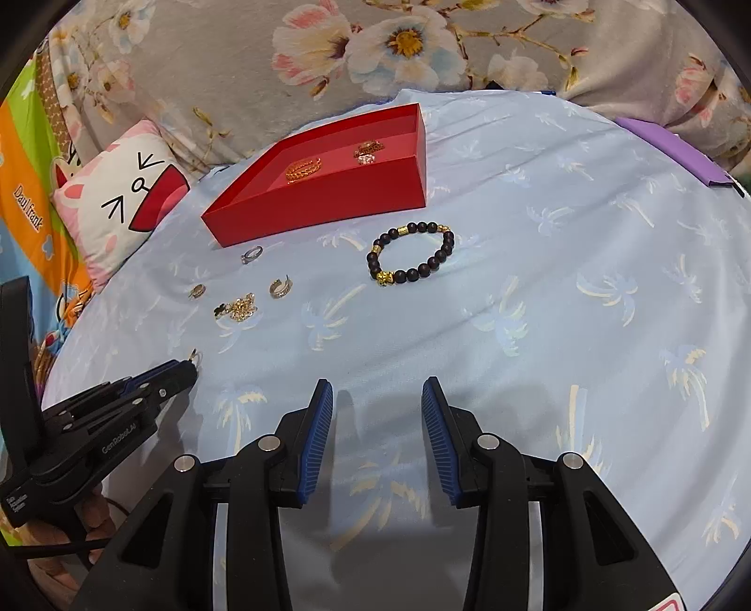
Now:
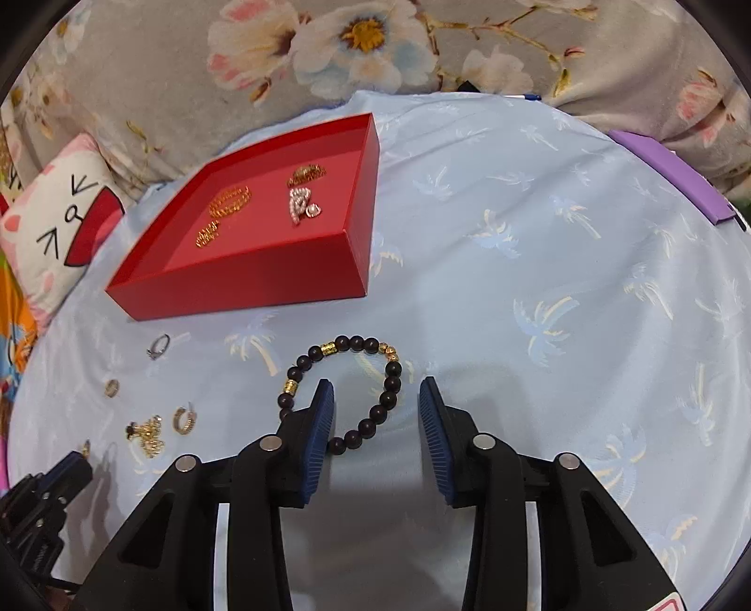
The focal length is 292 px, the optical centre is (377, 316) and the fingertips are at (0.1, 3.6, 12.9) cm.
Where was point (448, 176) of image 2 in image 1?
[480, 146]
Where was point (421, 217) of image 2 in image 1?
[461, 168]
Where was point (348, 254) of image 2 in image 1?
[415, 173]
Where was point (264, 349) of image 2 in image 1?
[351, 239]
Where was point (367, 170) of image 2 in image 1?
[420, 137]
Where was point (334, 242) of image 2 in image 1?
[406, 164]
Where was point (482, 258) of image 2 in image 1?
[505, 188]
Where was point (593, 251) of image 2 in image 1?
[586, 186]
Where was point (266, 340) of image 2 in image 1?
[353, 234]
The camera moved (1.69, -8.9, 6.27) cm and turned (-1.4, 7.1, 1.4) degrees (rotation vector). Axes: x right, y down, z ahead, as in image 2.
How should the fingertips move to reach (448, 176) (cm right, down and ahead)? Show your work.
Match in image 1: (480, 146)
Lens distortion: too large to triangulate
Depth by eye: about 24.6 cm
Right of the camera: about 6.7 cm
Down from the camera: about -13.1 cm
Offset = (right, down, depth) - fingertips = (6.7, -13.1, 24.6) - (0.1, 3.6, 12.9) = (6.6, -16.7, 11.7) cm
Between the fingers? no
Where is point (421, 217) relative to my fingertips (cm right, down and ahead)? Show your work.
Match in image 1: (461, 168)
Lens distortion: too large to triangulate
Depth by eye: about 21.5 cm
Right of the camera: about 3.4 cm
Down from the camera: about -7.6 cm
Offset = (right, down, depth) - fingertips = (3.4, -7.6, 21.5) - (0.1, 3.6, 12.9) = (3.3, -11.2, 8.6) cm
Between the fingers? no
